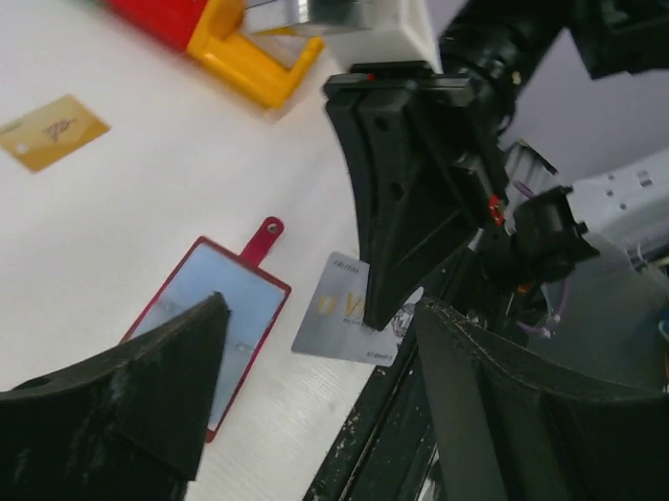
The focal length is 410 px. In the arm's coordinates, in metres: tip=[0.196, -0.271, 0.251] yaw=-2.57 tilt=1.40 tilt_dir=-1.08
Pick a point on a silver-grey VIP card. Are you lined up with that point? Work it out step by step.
Silver-grey VIP card: at (332, 331)
Going straight down, the gripper lands at: (211, 405)
Error right in the image ≈ 0.031 m
Error up in the image ≈ 0.012 m
Image right, in the arm's axes = (cos(yaw), sin(yaw)) = (cos(-2.57), sin(-2.57)) = (-0.841, -0.541)
Image up, in the arm's axes = (-sin(yaw), cos(yaw)) = (0.541, -0.841)
Move = error right · image right + error up · image up = 0.031 · (-0.841, -0.541) + 0.012 · (0.541, -0.841) = (-0.020, -0.027) m
New position = tip + move = (0.196, -0.271) + (-0.020, -0.027) = (0.176, -0.298) m
Distance to move = √((-0.020)² + (-0.027)²) = 0.034 m
Lined up (within 0.02 m)? 0.034 ≥ 0.02, so no
